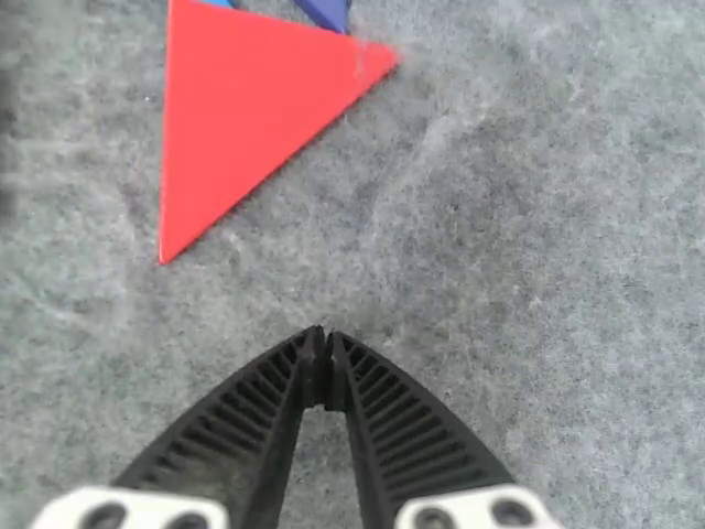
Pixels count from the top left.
Prompt: Give the depth of the red triangle near <237, 110> relative to the camera. Answer in mm.
Response: 143 millimetres

Prompt: Tell me the distance from the viewpoint to the spot at <207, 118>. Answer in mm.
Response: 141 millimetres

Prompt: Could you estimate how far the spot at <325, 202> is from the camera (mm)?
Response: 147 millimetres

Prompt: which is deeper the spot at <494, 162> or the spot at <23, 268>
Response: the spot at <494, 162>

Prompt: Tell me how far into the scene the spot at <651, 93> sits, measured from the camera. Answer in mm.
Response: 175 millimetres

